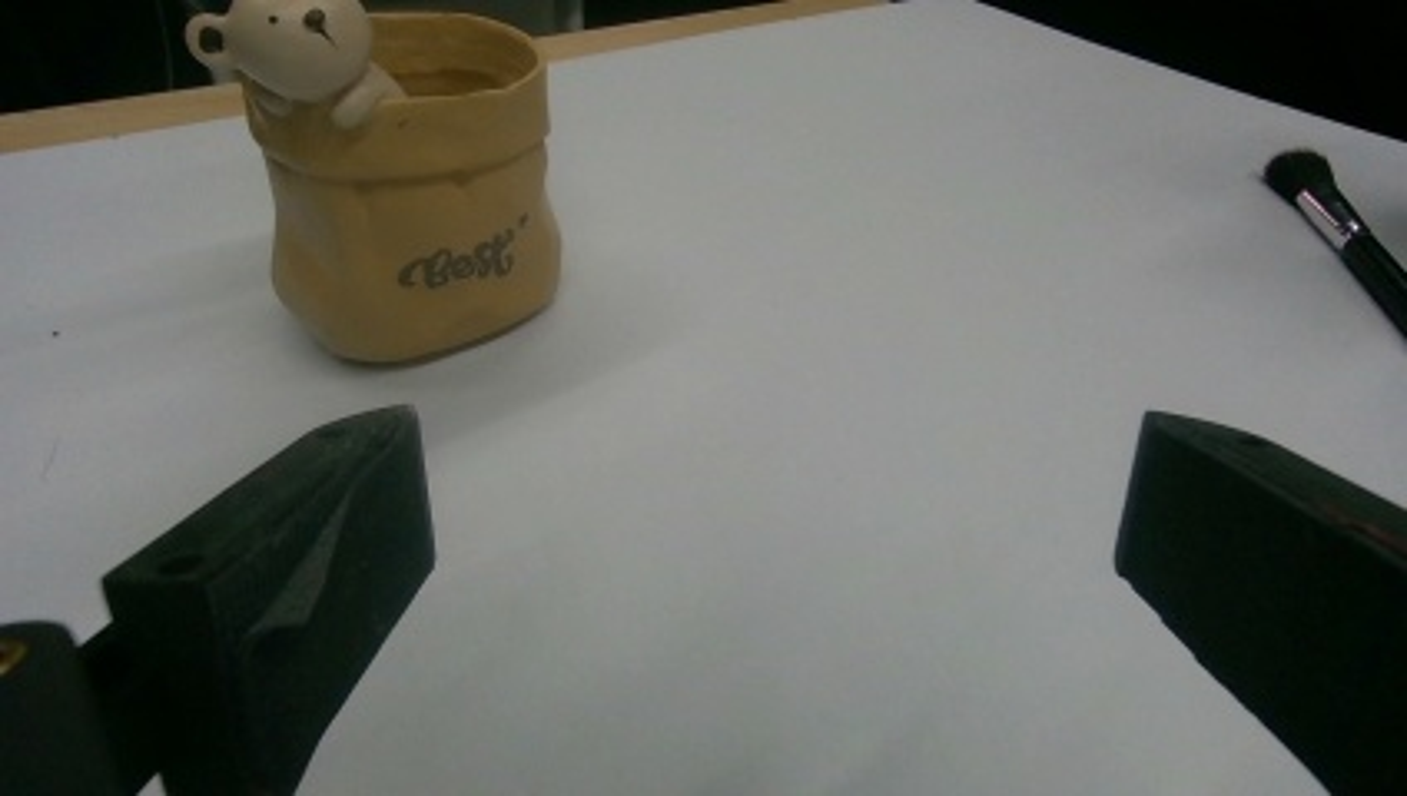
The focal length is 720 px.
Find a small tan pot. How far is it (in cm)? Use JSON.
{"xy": [416, 240], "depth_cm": 18.8}
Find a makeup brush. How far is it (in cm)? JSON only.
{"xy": [1295, 174], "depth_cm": 34.8}
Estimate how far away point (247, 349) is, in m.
0.213
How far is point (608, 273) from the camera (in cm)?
25.9
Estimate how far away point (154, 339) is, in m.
0.213
